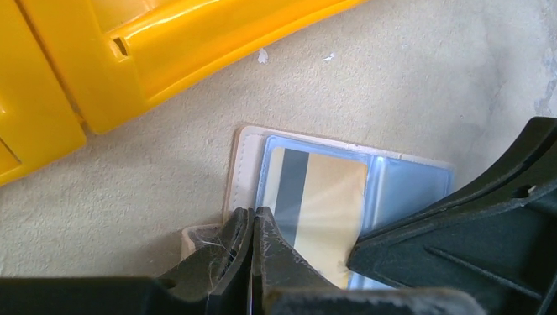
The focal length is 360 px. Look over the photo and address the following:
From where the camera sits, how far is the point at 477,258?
0.542ft

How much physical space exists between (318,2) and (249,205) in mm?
86

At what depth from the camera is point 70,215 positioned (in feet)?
0.394

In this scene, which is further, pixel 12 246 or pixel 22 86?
pixel 12 246

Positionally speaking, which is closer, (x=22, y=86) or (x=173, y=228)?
(x=22, y=86)

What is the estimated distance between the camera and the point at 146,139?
0.131 m

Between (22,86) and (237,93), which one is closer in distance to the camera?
(22,86)

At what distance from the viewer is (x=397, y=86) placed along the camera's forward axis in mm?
201

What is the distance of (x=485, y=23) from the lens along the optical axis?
0.241 metres

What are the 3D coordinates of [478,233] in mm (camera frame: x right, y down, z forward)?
(90, 34, 163)

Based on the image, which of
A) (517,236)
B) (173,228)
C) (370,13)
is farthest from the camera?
(370,13)

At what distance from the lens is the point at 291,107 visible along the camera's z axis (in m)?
0.164

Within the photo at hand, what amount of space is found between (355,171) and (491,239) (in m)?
0.068

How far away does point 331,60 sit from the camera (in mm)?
174

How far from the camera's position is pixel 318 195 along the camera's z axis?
178mm

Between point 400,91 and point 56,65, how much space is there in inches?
6.88

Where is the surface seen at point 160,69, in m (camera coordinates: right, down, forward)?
(-0.031, -0.023, 0.093)

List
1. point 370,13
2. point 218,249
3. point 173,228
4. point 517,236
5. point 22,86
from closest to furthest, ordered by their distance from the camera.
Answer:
point 22,86
point 218,249
point 173,228
point 517,236
point 370,13

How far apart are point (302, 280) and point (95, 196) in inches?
3.31

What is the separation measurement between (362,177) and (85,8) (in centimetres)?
15.6

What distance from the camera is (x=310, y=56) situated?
16.7 centimetres

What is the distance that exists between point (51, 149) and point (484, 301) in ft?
0.603

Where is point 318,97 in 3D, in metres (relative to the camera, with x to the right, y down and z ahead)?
(0.019, -0.029, 0.172)
